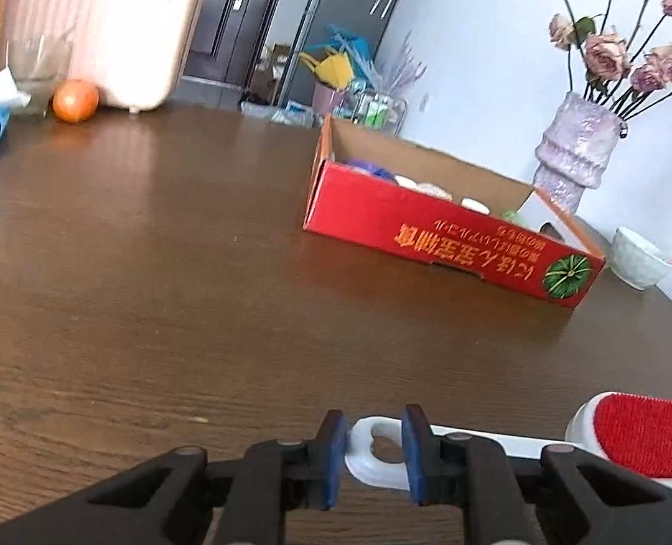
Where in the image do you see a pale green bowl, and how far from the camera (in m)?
(636, 257), 0.618 m

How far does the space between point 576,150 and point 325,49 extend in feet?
7.92

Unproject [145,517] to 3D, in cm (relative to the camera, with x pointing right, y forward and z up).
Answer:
(-3.3, 6.5, -4.0)

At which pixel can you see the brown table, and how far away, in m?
(130, 294), 0.285 m

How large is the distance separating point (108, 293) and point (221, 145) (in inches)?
13.64

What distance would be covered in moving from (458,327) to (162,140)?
415mm

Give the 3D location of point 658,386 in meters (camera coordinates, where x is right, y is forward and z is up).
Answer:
(0.335, 0.390, -0.115)

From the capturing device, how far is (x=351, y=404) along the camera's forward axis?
0.26m

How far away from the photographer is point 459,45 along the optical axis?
1.79 m

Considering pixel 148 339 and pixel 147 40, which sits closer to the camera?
pixel 148 339

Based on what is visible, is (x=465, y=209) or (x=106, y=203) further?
(x=465, y=209)

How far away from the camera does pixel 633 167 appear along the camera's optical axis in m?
0.82

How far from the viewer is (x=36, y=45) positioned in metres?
0.48

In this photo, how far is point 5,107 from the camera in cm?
39.8

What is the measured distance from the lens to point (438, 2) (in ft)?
6.90

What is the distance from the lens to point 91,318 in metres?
0.25

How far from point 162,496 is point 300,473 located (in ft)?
0.10

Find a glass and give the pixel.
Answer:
[38, 71]

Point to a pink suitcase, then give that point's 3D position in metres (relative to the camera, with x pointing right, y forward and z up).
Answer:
[119,23], at (-0.302, 0.520, 0.342)

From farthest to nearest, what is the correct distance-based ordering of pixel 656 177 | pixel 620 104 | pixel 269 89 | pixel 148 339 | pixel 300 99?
1. pixel 269 89
2. pixel 300 99
3. pixel 656 177
4. pixel 620 104
5. pixel 148 339

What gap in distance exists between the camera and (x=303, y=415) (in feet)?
0.80
